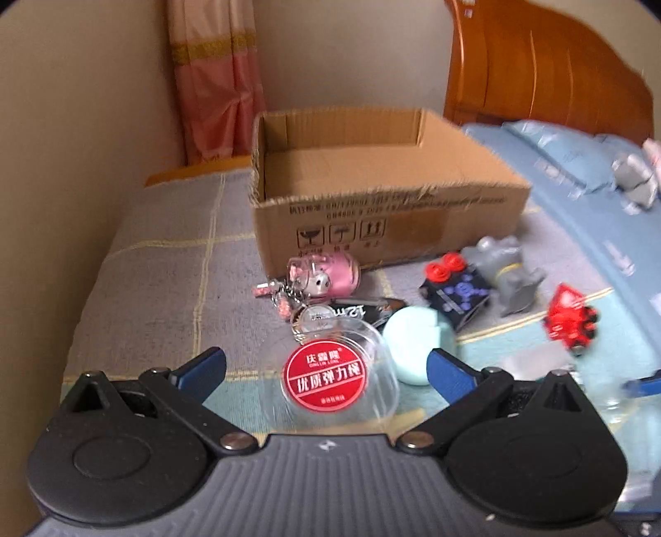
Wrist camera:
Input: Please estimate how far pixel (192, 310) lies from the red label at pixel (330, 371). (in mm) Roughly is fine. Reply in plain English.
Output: Around 139 millimeters, point to point.
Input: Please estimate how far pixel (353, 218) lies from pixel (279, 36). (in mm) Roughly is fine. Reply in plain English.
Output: Around 1001 millimeters, point to point.
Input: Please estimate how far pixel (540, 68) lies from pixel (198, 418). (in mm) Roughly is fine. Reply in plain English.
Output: Around 1459 millimeters, point to point.
